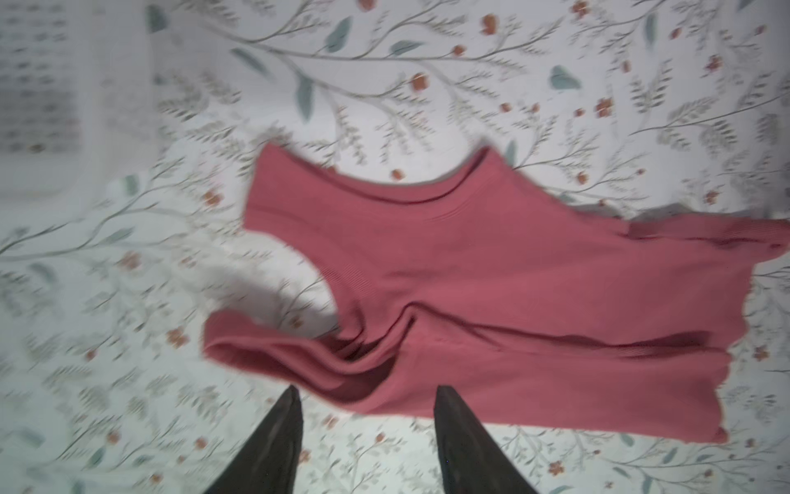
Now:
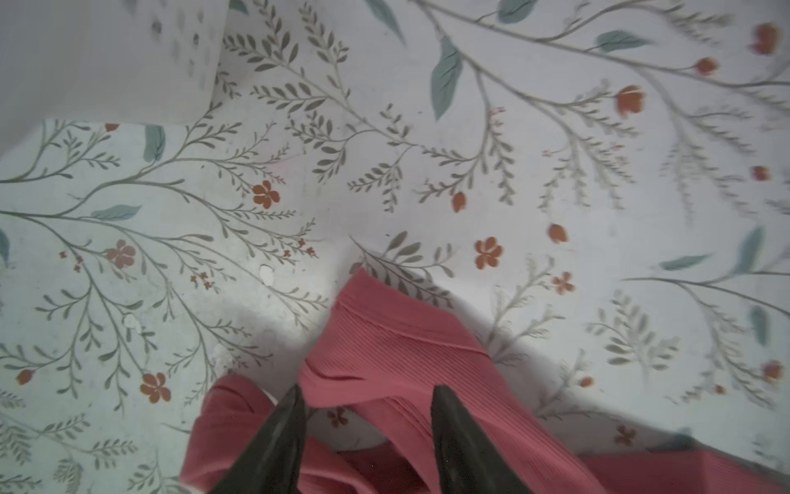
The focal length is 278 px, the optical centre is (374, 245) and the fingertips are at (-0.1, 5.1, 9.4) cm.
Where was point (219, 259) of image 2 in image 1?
[194, 247]
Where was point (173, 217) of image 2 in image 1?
[157, 227]
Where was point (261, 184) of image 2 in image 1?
[208, 192]
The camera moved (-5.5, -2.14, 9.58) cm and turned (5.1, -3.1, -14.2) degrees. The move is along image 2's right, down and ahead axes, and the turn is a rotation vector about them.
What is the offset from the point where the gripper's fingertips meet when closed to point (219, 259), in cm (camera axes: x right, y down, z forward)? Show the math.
Same point in image 1: (194, 247)
Lens distortion: small
Corrected for the turn = (194, 247) rotated by (-5.1, 3.1, 14.2) degrees = (217, 230)
Disparity in y = 230 - 259 = -29 px
Pixels from centre = 230 - 245 = -15 px
Depth = (focal length * move down - pixels from centre * move ahead) / disparity = (278 * (-2.14) - (-15) * 9.58) / (-29) = (-594.92 - (-143.7)) / (-29) = -451.22 / (-29) = 15.6 cm
Right of the camera = (x - centre x) * depth / focal length = (219 - 374) * 15.6 / 278 = -8.7 cm
Down from the camera = (y - centre y) * depth / focal length = (259 - 245) * 15.6 / 278 = 0.8 cm
Offset = (right, down, depth) - fingertips = (-8.7, 0.8, 15.6) - (-0.1, 5.1, 9.4) = (-8.6, -4.3, 6.2) cm
Would the fingertips close on that exact spot? no
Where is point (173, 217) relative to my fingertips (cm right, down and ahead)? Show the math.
Same point in image 1: (157, 227)
Lens distortion: small
Corrected for the turn = (157, 227) rotated by (-5.1, 3.1, 14.2) degrees = (189, 203)
Disparity in x = 189 - 173 = 16 px
Pixels from centre = 189 - 374 = -185 px
Depth = (focal length * move right - pixels from centre * move ahead) / disparity = (278 * (-5.5) - (-185) * 9.58) / 16 = (-1529 - (-1772.3)) / 16 = 243.3 / 16 = 15.2 cm
Right of the camera = (x - centre x) * depth / focal length = (173 - 374) * 15.2 / 278 = -11.0 cm
Down from the camera = (y - centre y) * depth / focal length = (217 - 245) * 15.2 / 278 = -1.5 cm
Offset = (right, down, depth) - fingertips = (-11.0, -1.5, 15.2) - (-0.1, 5.1, 9.4) = (-10.9, -6.6, 5.8) cm
Would the fingertips close on that exact spot? no
